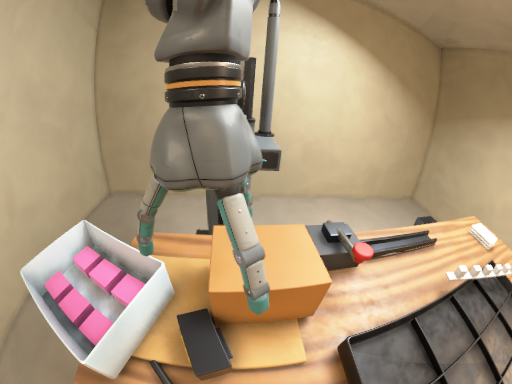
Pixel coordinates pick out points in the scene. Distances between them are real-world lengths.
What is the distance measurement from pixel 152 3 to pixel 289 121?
194.4cm

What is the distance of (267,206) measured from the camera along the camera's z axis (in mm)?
2096

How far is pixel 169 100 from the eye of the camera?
0.386ft

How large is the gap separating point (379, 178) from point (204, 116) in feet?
9.05

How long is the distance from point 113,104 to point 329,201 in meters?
2.71

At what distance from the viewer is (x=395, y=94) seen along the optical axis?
5.834 feet

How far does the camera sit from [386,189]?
7.861 ft

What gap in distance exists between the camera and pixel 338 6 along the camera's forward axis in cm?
129.7

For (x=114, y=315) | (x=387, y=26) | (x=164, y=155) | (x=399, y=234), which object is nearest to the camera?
(x=164, y=155)

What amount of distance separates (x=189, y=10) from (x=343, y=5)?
241.2cm

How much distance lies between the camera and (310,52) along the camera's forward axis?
1565 mm

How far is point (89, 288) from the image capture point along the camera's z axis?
0.28 meters

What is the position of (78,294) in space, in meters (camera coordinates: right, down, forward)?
(-0.332, 0.192, 0.230)

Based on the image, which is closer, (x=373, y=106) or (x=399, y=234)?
(x=399, y=234)

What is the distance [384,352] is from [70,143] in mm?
2390

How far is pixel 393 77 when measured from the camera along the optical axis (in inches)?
66.07

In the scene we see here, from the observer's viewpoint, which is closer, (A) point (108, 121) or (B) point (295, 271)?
(B) point (295, 271)

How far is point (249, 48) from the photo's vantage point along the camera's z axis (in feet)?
0.42

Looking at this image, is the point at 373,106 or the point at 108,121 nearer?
the point at 108,121

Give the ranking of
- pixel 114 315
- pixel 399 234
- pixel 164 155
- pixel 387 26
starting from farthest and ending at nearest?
1. pixel 387 26
2. pixel 399 234
3. pixel 114 315
4. pixel 164 155

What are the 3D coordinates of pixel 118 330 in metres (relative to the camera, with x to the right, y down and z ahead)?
(-0.190, 0.191, 0.180)

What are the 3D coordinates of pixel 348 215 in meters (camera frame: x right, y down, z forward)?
(1.023, 0.260, 2.026)

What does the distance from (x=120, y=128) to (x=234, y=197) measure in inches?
89.12
